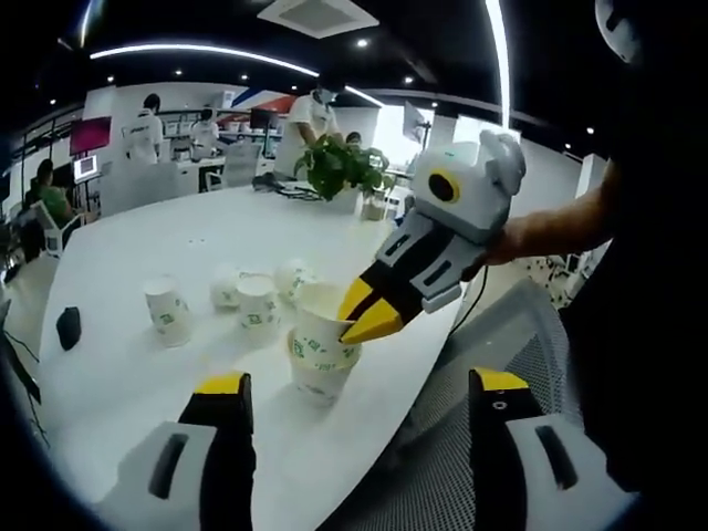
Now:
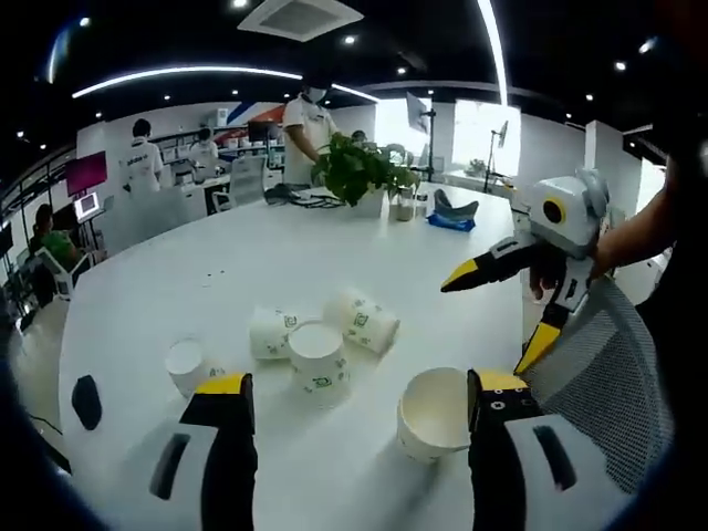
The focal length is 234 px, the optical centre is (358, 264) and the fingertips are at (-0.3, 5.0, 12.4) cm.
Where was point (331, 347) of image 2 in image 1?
[264, 290]
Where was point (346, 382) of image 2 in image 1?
[275, 326]
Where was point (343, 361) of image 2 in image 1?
[272, 304]
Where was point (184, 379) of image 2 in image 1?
[155, 300]
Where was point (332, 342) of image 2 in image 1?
[267, 288]
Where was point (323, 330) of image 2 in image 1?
[264, 280]
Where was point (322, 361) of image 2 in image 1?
[256, 300]
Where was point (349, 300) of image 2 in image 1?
[294, 268]
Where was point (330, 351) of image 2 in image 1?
[262, 292]
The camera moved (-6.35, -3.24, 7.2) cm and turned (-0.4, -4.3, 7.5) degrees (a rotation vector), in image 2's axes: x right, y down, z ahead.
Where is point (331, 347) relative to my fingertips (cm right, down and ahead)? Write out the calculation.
Same point in image 1: (264, 290)
Lens distortion: small
Without the rotation = (264, 290) rotated by (0.4, 4.3, -7.5) degrees = (288, 298)
Shift in y = 298 - 347 = -49 px
Pixels from centre = 298 - 264 = 34 px
Depth = (focal length * move down - pixels from centre * move ahead) / shift = (234 * (-3.24) - 34 * 7.2) / (-49) = (-758.16 - 244.8) / (-49) = -1002.96 / (-49) = 20.5 cm
Right of the camera ~ -2.5 cm
Down from the camera ~ 7.7 cm
From the fingertips = (right, down, depth) - fingertips = (-2.5, 7.7, 20.5) - (-0.3, 5.0, 12.4) = (-2.2, 2.7, 8.1) cm
Between the fingers? no
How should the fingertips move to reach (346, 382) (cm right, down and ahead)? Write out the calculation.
Same point in image 1: (275, 326)
Lens distortion: too large to triangulate
Depth ~ 23.1 cm
Right of the camera ~ -1.3 cm
Down from the camera ~ 12.8 cm
From the fingertips = (right, down, depth) - fingertips = (-1.3, 12.8, 23.1) - (-0.3, 5.0, 12.4) = (-1.0, 7.8, 10.7) cm
Between the fingers? no
